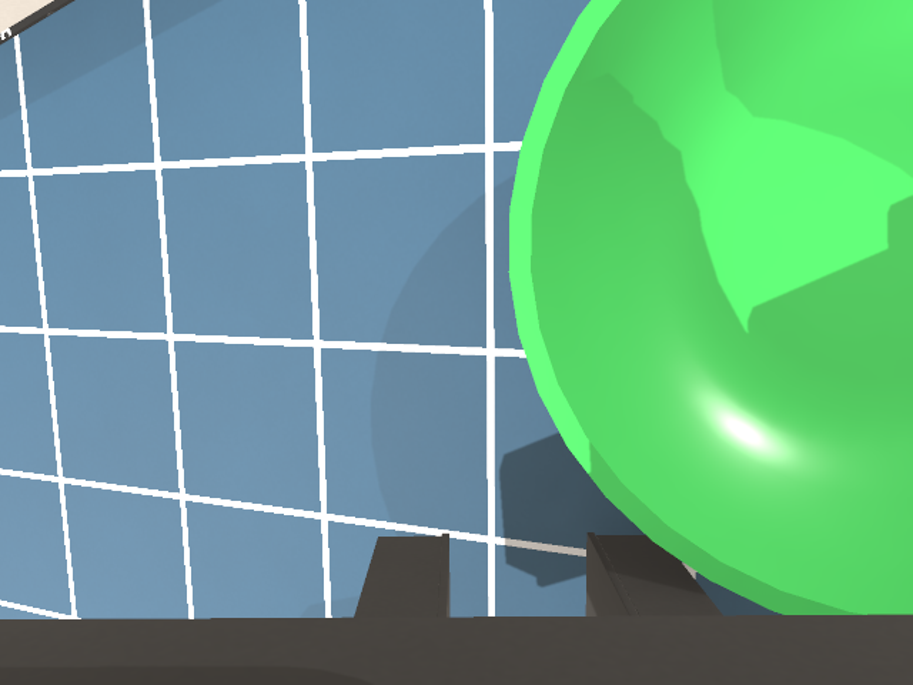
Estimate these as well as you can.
delta to the bowl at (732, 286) (gripper frame): 3.0 cm to the right, then 5.1 cm up, then 0.9 cm back
gripper centering move for the spot at (159, 46): 6.7 cm to the left, then 9.6 cm up
the spot at (424, 423) depth: 13.0 cm
